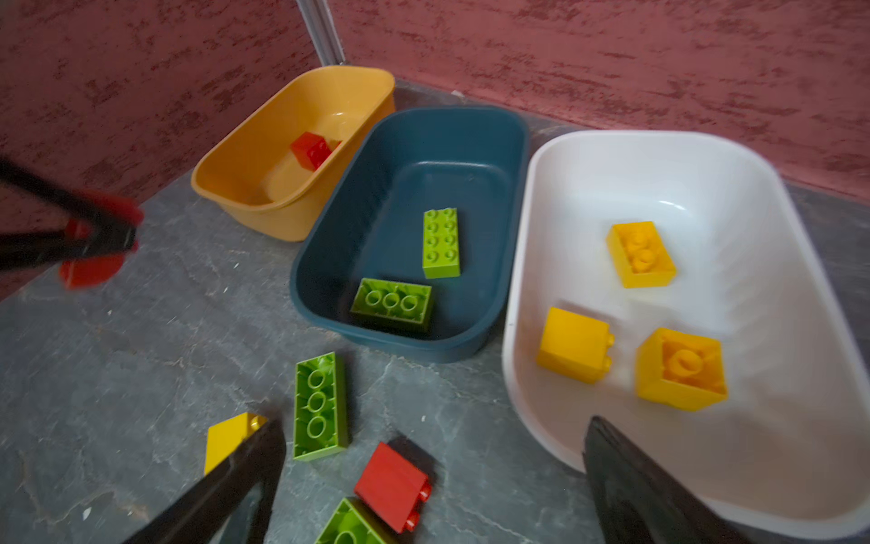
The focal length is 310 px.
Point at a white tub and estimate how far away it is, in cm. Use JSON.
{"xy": [771, 454], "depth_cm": 17.0}
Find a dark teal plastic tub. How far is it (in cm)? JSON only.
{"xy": [436, 157], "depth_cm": 36.2}
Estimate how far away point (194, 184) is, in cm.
32.3
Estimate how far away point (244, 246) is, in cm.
35.6
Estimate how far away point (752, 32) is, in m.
0.253
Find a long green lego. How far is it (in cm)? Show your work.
Location: (439, 220)
Edge pixels: (438, 210), (442, 277)
Size in pixels = √((442 − 438)² + (277 − 210)²) = 67 px
True size ≈ 6.6 cm
Depth = focal length × true size ÷ size in pixels = 310 × 6.6 ÷ 67 = 30.5 cm
